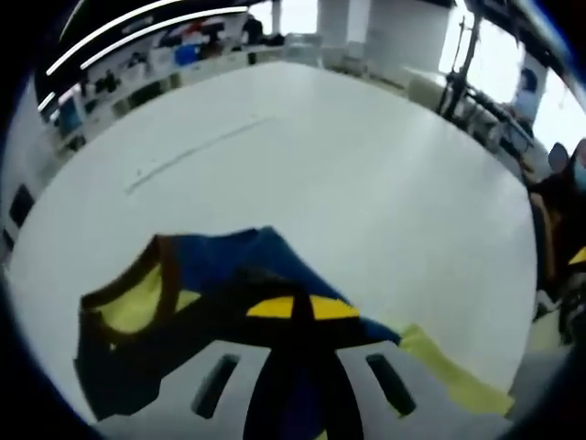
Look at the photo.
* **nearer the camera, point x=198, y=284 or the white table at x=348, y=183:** Point x=198, y=284
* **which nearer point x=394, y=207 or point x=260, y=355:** Point x=260, y=355
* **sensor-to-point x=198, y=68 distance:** 1365 mm
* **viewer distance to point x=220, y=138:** 281 mm
